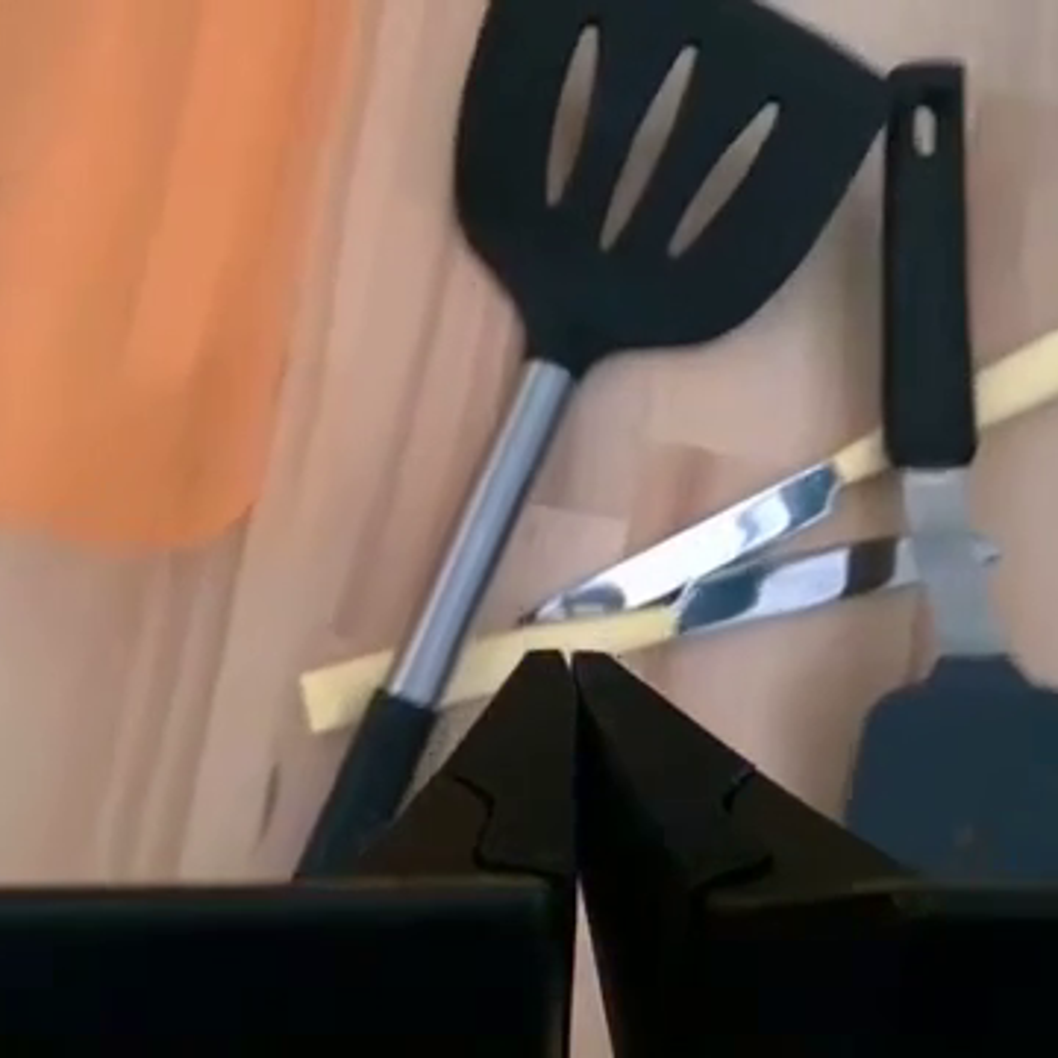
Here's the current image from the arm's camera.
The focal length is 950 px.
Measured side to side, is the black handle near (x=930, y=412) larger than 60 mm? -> no
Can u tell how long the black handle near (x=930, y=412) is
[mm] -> Around 119 mm long.
